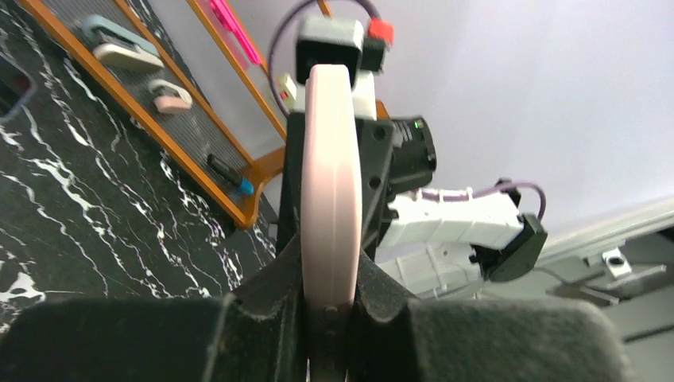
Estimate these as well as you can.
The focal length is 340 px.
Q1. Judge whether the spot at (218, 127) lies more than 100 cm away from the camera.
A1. No.

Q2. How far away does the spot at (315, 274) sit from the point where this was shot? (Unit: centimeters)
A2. The camera is 7.5 cm from the spot at (315, 274).

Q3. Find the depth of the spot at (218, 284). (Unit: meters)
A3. Maybe 0.487 m.

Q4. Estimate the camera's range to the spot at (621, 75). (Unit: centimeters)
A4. Its depth is about 64.5 cm.

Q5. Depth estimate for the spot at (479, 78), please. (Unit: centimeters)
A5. About 67.2 cm.

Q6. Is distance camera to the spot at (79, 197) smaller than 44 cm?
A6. Yes.

